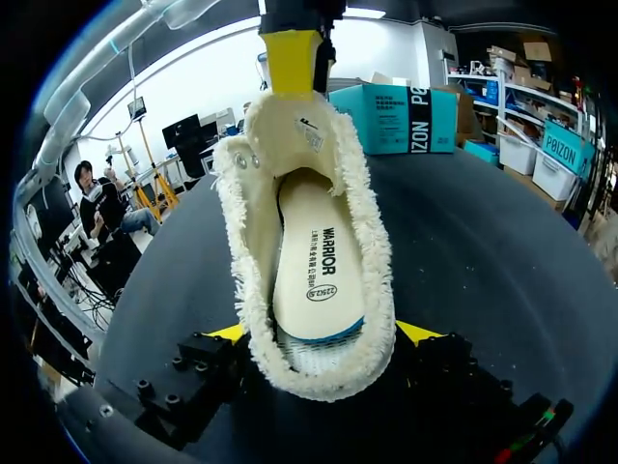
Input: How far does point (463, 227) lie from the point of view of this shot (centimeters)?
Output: Depth: 17.5 centimeters.
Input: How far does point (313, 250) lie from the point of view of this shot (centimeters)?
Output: Depth: 11.7 centimeters.
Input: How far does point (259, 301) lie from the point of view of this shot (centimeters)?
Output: Depth: 8.0 centimeters.
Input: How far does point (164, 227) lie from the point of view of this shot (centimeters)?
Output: Depth: 25.6 centimeters.
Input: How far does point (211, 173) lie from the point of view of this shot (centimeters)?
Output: Depth: 42.8 centimeters.
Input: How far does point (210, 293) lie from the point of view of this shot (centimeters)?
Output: Depth: 15.0 centimeters.
